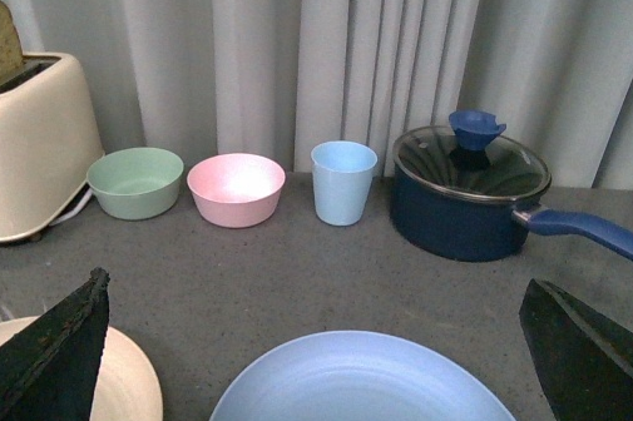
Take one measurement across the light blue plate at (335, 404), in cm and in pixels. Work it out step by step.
Physical span ~ 20.3 cm
Opposite edges: (218, 403), (502, 403)
Span in the image = 502 - 218 = 284 px
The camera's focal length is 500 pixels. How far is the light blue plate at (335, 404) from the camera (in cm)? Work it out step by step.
Depth = focal length * physical span / span in the image = 500 * 20.3 / 284 = 35.7 cm
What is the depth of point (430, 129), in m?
0.61
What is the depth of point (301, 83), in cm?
63.6
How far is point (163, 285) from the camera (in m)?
0.50
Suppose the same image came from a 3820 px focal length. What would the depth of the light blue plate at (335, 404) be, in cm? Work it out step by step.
Depth = focal length * physical span / span in the image = 3820 * 20.3 / 284 = 273.0 cm
